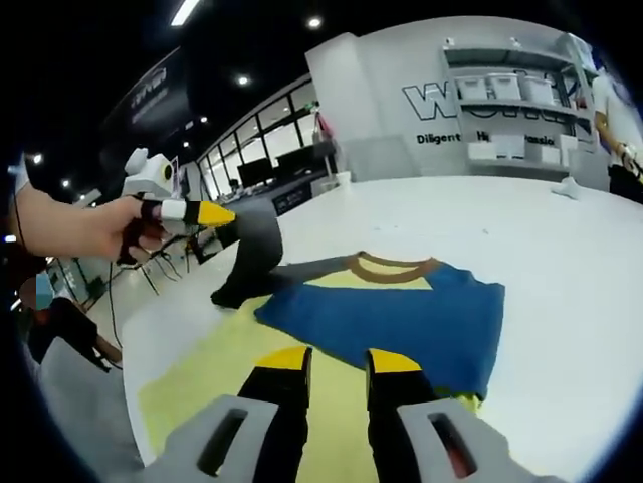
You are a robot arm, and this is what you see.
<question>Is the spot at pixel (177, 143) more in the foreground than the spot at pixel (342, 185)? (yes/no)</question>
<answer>no</answer>
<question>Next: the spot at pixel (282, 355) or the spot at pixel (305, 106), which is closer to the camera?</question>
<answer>spot at pixel (282, 355)</answer>
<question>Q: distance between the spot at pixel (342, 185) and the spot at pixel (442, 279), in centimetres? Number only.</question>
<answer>79.5</answer>
